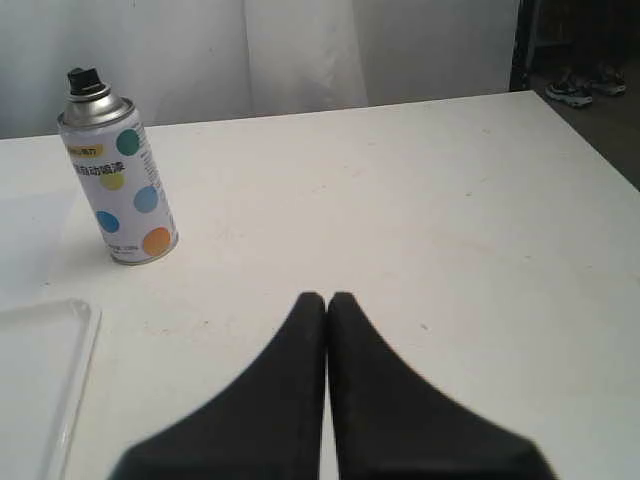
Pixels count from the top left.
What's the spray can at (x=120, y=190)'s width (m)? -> Roughly 0.060 meters.
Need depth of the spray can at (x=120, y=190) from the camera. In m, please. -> Roughly 0.400 meters.
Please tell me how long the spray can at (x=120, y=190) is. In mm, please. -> Roughly 171 millimeters.
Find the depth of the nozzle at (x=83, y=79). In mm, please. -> Roughly 371 millimeters.
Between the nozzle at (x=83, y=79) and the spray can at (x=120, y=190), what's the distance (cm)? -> Roughly 8.8 centimeters.
